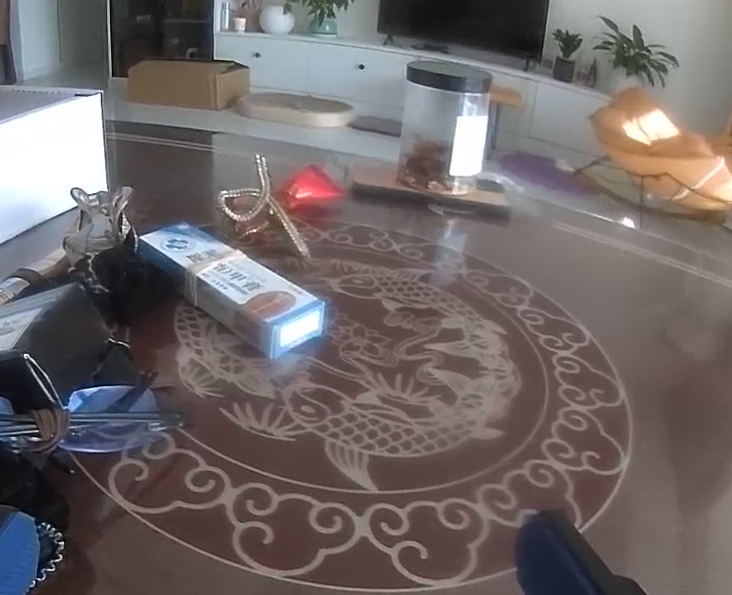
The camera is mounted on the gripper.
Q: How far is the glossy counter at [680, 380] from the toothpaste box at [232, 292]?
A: roughly 30 centimetres
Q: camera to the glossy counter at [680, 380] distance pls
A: roughly 35 centimetres
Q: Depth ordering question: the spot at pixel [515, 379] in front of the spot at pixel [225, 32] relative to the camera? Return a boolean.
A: true
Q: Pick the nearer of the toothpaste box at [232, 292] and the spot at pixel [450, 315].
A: the toothpaste box at [232, 292]
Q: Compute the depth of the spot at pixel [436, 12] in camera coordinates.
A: roughly 267 centimetres
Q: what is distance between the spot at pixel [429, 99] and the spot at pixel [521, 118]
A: roughly 236 centimetres
